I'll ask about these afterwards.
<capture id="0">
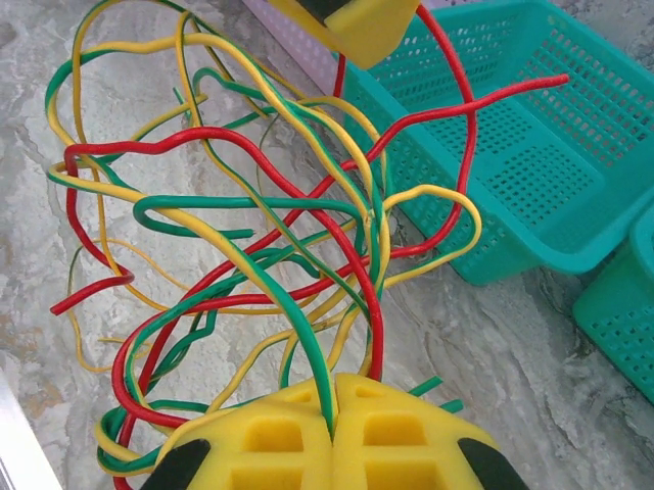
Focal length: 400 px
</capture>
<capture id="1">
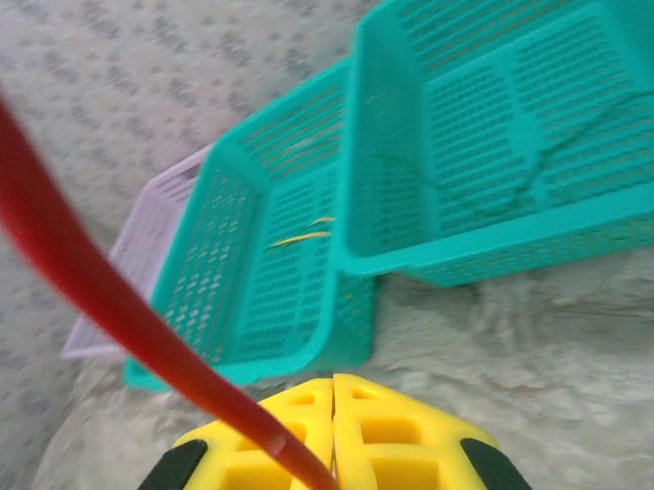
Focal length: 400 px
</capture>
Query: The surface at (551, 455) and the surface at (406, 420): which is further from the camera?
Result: the surface at (551, 455)
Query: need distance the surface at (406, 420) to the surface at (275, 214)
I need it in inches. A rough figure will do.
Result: 20 inches
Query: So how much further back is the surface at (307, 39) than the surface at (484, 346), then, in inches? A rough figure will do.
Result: 9 inches
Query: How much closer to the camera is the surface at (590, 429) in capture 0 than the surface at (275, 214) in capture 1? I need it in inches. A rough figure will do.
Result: 10 inches
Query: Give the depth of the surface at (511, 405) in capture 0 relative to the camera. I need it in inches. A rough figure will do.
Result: 12 inches
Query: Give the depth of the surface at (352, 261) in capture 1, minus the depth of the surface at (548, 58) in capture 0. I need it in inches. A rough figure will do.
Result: -9 inches
